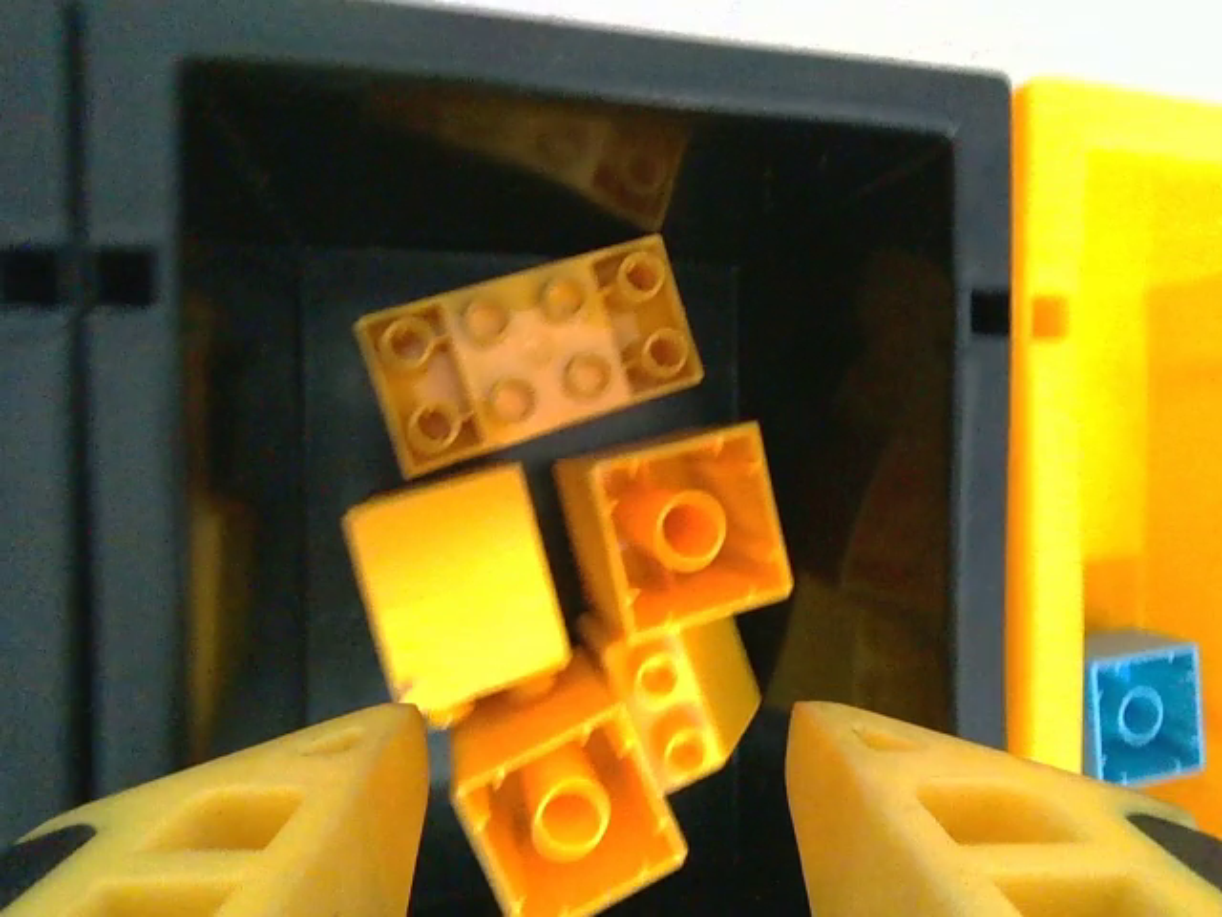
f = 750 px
* **the yellow lego near (447,554) width estimate (inches):** 1.3
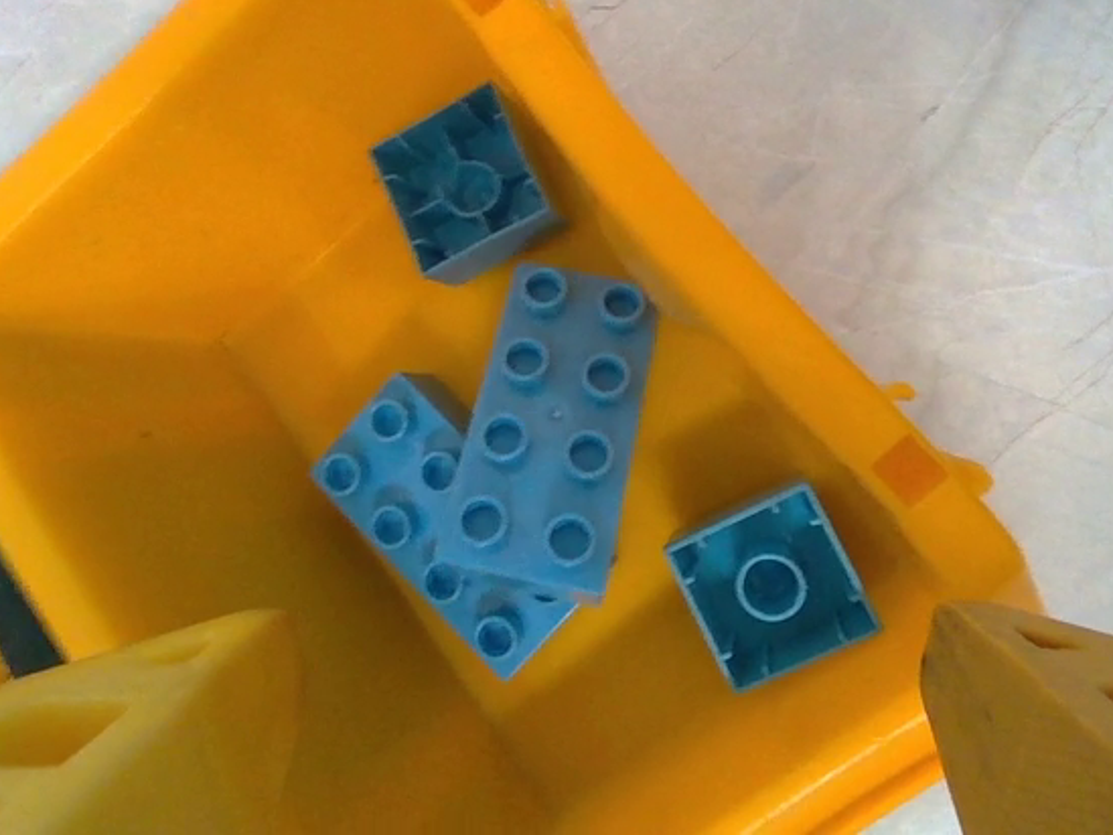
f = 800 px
* **the blue brick near (771,582) width estimate (inches):** 1.2
